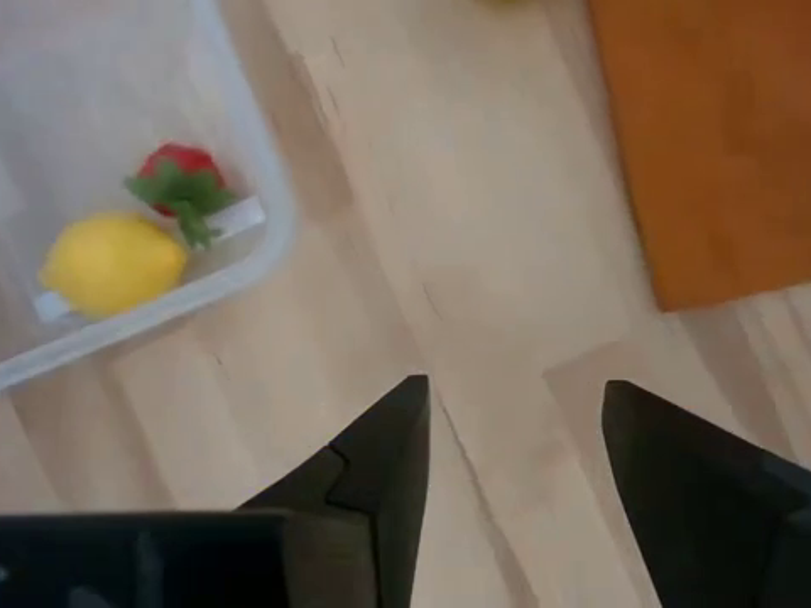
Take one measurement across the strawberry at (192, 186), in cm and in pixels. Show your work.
Actual size ≈ 2.9 cm
Opposite edges: (166, 215), (214, 162)
Apparent size = √((214 − 166)² + (215 − 162)²) = 72 px
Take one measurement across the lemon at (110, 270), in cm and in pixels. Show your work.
Actual size ≈ 4.6 cm
Opposite edges: (80, 313), (146, 221)
Apparent size = √((146 − 80)² + (313 − 221)²) = 113 px
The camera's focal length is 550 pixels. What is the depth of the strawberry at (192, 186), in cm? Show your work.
Distance = focal length × actual size / apparent size = 550 × 2.9 / 72 = 22.2 cm
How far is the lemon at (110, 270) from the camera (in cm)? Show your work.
Distance = focal length × actual size / apparent size = 550 × 4.6 / 113 = 22.4 cm
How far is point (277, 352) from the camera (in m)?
0.253
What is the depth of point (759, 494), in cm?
6.4
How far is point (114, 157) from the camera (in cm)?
24.9
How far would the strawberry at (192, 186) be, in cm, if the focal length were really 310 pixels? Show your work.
Distance = focal length × actual size / apparent size = 310 × 2.9 / 72 = 12.5 cm
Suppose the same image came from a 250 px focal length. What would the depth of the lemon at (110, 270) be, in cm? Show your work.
Distance = focal length × actual size / apparent size = 250 × 4.6 / 113 = 10.2 cm
